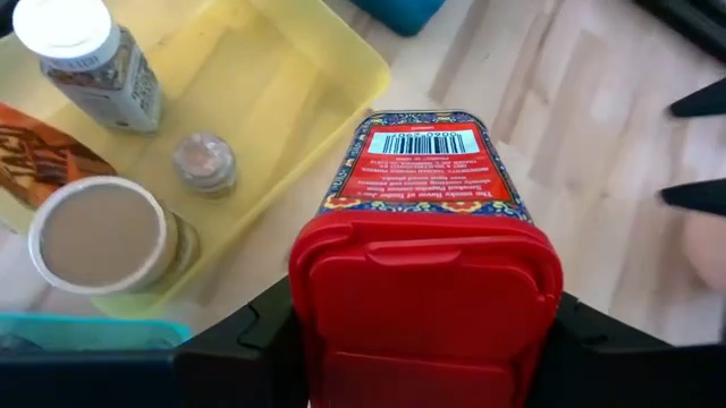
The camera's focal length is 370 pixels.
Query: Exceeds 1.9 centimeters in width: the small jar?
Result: yes
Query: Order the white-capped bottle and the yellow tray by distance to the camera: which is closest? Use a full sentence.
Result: Of the white-capped bottle and the yellow tray, the shallower in depth is the white-capped bottle.
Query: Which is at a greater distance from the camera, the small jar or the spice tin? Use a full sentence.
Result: Between the small jar and the spice tin, the one lying at greater depth is the small jar.
